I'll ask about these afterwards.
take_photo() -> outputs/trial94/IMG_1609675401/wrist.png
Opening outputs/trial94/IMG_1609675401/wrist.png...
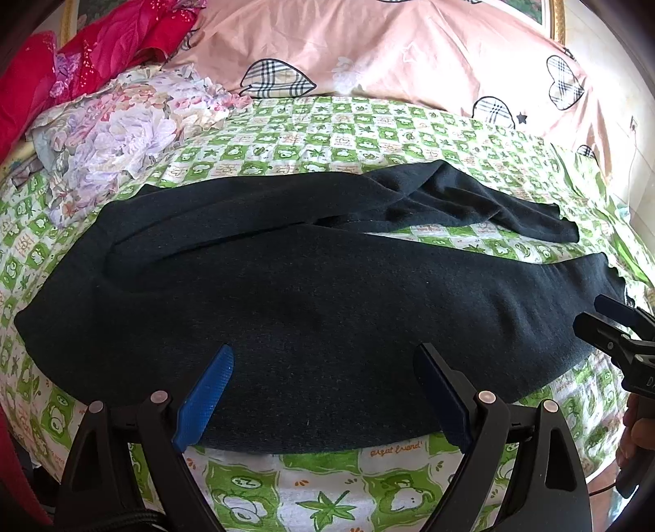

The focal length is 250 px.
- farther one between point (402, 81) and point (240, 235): Point (402, 81).
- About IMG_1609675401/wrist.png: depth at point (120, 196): 26.7 centimetres.
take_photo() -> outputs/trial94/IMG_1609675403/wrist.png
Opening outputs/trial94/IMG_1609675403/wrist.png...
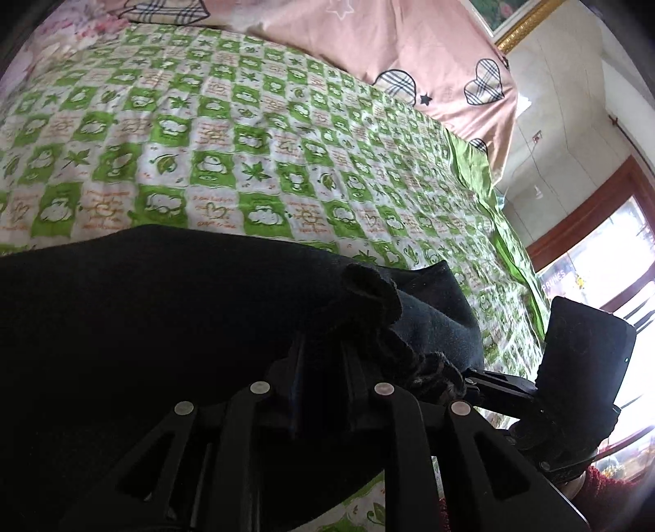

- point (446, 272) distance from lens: 21.2 centimetres.
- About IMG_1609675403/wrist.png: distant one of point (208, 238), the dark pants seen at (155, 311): Point (208, 238).
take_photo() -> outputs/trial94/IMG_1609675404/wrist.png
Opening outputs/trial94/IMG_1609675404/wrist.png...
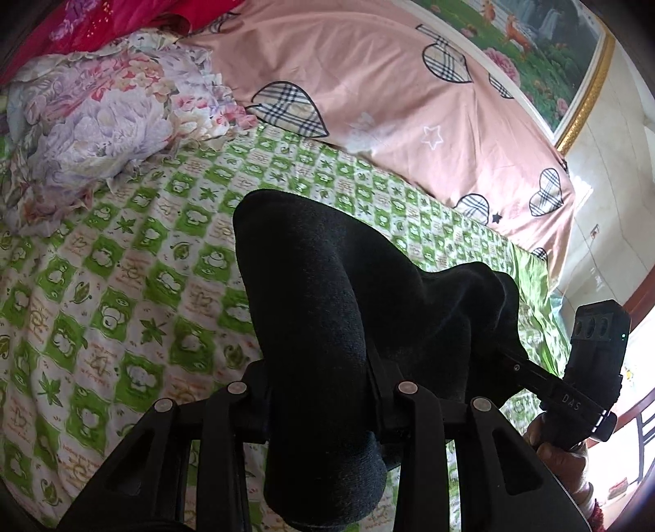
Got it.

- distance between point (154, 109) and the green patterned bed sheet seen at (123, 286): 26.6 centimetres.
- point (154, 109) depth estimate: 24.7 centimetres.
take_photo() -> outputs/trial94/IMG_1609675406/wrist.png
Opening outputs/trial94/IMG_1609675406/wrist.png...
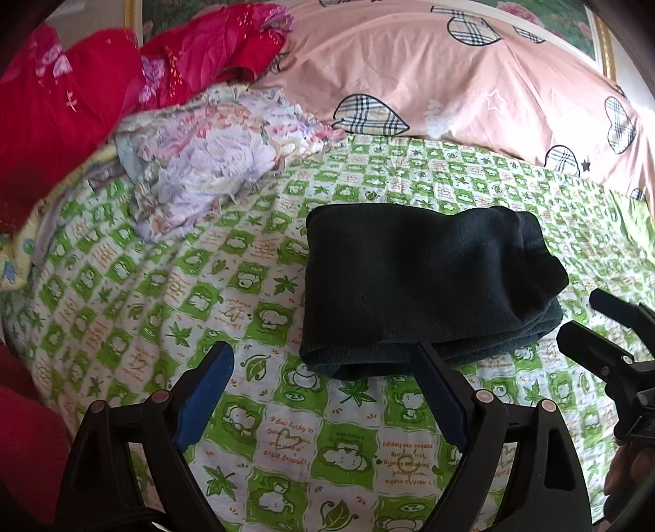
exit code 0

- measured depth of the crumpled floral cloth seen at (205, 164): 33.8 centimetres.
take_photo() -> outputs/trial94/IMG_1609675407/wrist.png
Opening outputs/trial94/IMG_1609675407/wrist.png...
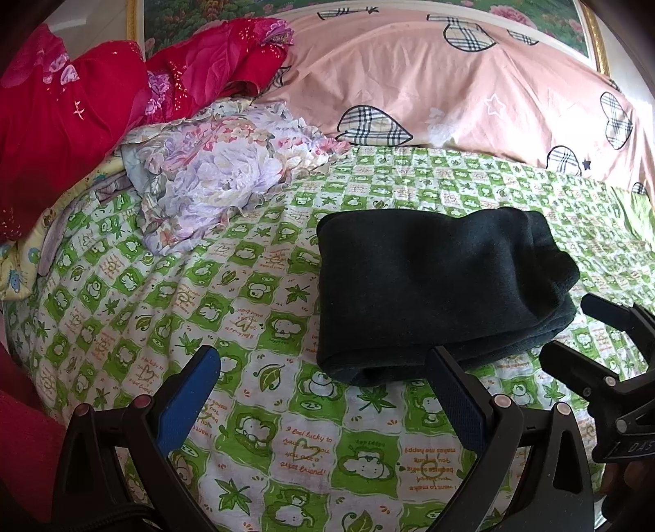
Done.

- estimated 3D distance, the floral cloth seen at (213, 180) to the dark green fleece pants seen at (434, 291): 35.1 centimetres.
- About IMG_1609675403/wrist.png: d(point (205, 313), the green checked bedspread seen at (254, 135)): 20.1 centimetres.
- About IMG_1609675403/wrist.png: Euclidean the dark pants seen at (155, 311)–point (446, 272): 22.3 centimetres.
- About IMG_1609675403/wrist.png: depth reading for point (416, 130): 50.9 centimetres.
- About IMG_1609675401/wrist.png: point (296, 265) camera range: 18.4 centimetres.
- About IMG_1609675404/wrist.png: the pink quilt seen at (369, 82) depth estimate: 39.4 centimetres.
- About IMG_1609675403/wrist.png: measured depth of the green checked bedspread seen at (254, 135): 22.2 centimetres.
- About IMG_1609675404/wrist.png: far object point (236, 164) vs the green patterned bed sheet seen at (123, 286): Point (236, 164).
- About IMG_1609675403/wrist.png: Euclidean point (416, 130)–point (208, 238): 58.9 centimetres.
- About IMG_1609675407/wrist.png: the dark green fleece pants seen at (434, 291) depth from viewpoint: 16.0 centimetres.
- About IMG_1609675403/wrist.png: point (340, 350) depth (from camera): 10.0 centimetres.
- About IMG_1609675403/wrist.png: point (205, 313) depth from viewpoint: 10.1 centimetres.
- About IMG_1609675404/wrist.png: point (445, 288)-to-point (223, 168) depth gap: 18.1 centimetres.
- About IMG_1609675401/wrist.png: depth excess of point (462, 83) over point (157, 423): 34.4 centimetres.
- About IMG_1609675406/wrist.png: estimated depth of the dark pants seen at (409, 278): 17.3 centimetres.
